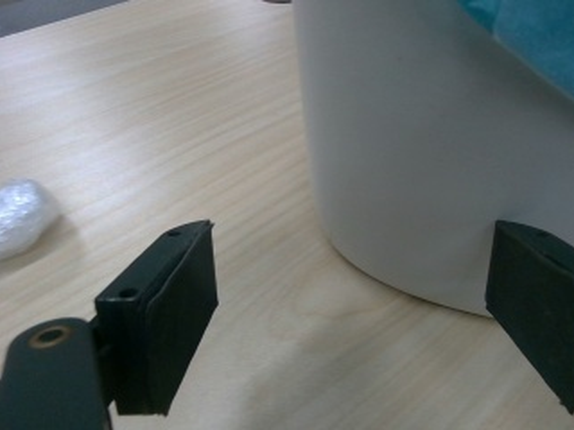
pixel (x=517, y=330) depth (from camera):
8.2 centimetres
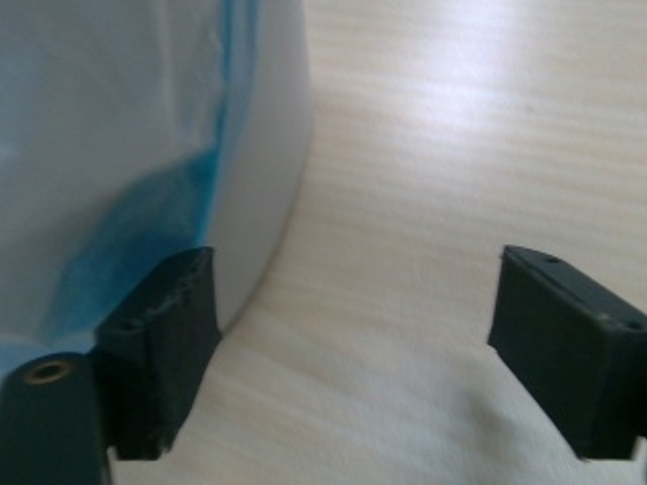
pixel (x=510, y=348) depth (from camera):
8.9 centimetres
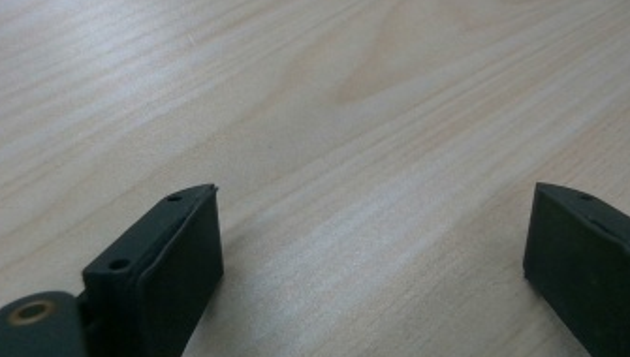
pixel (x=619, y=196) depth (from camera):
11.1 centimetres
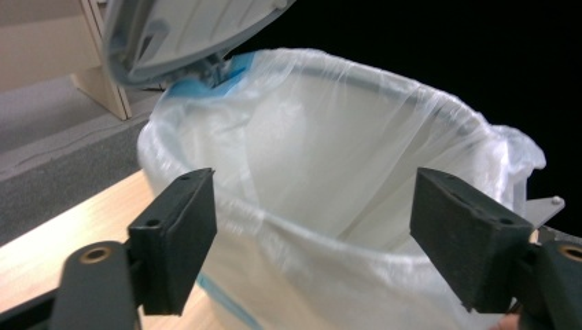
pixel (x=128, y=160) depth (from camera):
140.9 centimetres
